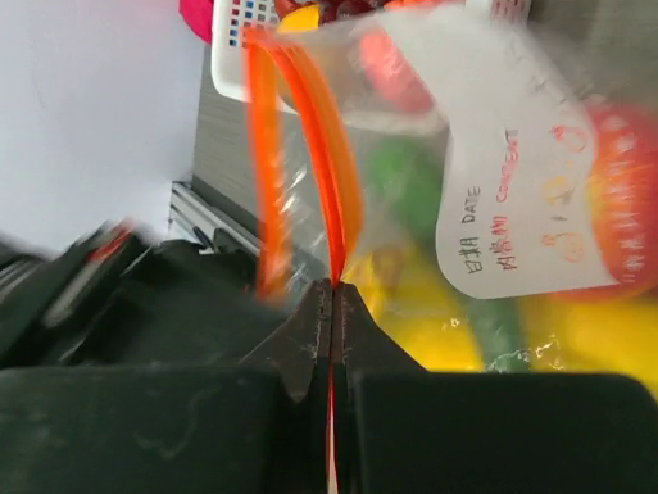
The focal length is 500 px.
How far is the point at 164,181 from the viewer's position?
0.925 metres

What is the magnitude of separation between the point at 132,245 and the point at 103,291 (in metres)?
0.023

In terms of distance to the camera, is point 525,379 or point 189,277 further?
point 189,277

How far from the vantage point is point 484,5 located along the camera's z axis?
26.0 cm

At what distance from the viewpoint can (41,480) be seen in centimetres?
3.2

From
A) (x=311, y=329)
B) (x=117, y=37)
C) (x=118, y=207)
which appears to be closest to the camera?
(x=311, y=329)

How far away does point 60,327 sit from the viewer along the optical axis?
20.1cm

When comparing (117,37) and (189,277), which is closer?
(189,277)

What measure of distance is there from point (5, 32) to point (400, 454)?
2.879 feet

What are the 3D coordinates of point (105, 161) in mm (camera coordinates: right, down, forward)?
(-377, -146, 854)

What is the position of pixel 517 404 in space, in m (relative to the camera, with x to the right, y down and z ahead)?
(0.013, 0.011, 0.034)

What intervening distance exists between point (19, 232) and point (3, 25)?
12.46 inches

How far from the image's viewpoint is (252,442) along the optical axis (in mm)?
37

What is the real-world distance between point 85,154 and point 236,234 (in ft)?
1.033

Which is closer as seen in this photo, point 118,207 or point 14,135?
point 14,135

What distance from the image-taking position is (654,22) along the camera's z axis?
0.287 metres

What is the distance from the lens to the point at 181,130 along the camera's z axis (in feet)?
2.962

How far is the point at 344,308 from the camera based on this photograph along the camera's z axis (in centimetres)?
11.8

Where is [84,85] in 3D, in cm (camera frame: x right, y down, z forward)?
(-38.5, -25.4, 78.9)

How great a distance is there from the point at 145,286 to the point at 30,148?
2.313 feet

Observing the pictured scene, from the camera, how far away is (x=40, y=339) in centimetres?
20.0

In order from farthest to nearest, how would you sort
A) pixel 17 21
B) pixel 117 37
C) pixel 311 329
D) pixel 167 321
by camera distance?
1. pixel 117 37
2. pixel 17 21
3. pixel 167 321
4. pixel 311 329

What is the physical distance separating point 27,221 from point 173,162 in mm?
254
